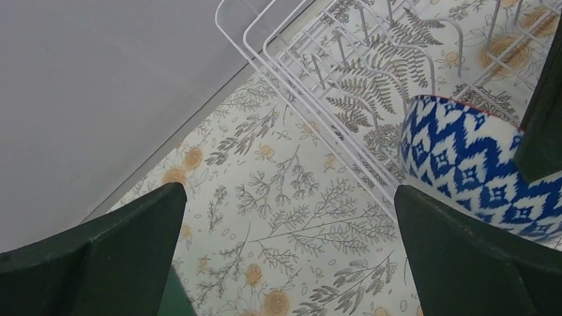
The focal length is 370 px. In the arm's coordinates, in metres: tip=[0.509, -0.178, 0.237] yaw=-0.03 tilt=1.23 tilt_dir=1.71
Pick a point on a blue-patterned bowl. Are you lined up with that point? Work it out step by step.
Blue-patterned bowl: at (457, 148)
Spot straight below the gripper: (392, 234)
Offset right in the picture ≈ 0.064 m
Offset up in the picture ≈ 0.028 m
Picture right, in the arm's axes = (cos(yaw), sin(yaw)) = (cos(-0.03), sin(-0.03)) = (1.000, -0.030)
Picture up, in the arm's axes = (-sin(yaw), cos(yaw)) = (0.030, 1.000)
Move = offset right × picture right + offset up × picture up = 0.064 × (1.000, -0.030) + 0.028 × (0.030, 1.000) = (0.065, 0.026) m
Goal = tip + move = (0.509, -0.178) + (0.065, 0.026) = (0.574, -0.152) m
Distance to move = √(0.065² + 0.026²) = 0.070 m
Lined up (within 0.02 m)? 0.070 ≥ 0.02, so no
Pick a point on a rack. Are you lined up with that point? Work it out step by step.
Rack: at (351, 64)
Spot straight below the gripper: (392, 234)
Offset right in the picture ≈ -0.028 m
Offset up in the picture ≈ 0.179 m
Picture right, in the arm's axes = (cos(yaw), sin(yaw)) = (cos(-0.03), sin(-0.03)) = (1.000, -0.030)
Picture up, in the arm's axes = (-sin(yaw), cos(yaw)) = (0.030, 1.000)
Move = offset right × picture right + offset up × picture up = -0.028 × (1.000, -0.030) + 0.179 × (0.030, 1.000) = (-0.023, 0.180) m
Goal = tip + move = (0.509, -0.178) + (-0.023, 0.180) = (0.486, 0.002) m
Distance to move = √((-0.023)² + 0.180²) = 0.181 m
Lined up (within 0.02 m)? 0.181 ≥ 0.02, so no
